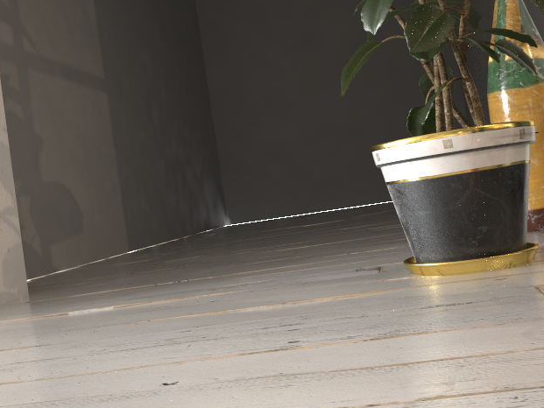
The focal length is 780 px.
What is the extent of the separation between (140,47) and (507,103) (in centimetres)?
432

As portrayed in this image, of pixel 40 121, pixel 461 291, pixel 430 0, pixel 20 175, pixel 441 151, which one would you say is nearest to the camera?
pixel 461 291

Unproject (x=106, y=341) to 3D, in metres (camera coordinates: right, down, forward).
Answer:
(-0.30, 0.25, 1.43)

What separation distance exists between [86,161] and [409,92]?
14.3 ft

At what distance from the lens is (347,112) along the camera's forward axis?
815cm

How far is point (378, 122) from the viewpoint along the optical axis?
8112 millimetres

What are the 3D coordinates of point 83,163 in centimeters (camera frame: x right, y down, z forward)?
(-112, -24, 459)

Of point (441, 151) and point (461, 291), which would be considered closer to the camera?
point (461, 291)

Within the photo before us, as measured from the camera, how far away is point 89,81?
16.0ft

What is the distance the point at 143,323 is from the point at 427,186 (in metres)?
0.65

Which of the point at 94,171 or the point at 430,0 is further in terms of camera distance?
the point at 94,171

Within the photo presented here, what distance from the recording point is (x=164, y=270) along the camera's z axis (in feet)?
9.81

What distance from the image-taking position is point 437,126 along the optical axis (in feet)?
5.79

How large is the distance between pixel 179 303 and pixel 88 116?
10.3 ft

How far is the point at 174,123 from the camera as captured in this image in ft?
22.2

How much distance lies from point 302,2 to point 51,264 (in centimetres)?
510

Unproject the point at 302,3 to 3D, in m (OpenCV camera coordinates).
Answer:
(0.33, -2.14, 8.19)

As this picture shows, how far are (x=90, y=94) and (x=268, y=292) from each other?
3.38 meters

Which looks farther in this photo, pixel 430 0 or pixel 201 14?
pixel 201 14

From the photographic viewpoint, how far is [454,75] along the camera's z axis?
799cm

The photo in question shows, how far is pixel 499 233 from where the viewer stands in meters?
1.62

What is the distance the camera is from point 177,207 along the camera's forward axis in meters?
6.47

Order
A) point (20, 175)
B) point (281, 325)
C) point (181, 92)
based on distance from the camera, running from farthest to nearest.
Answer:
point (181, 92)
point (20, 175)
point (281, 325)
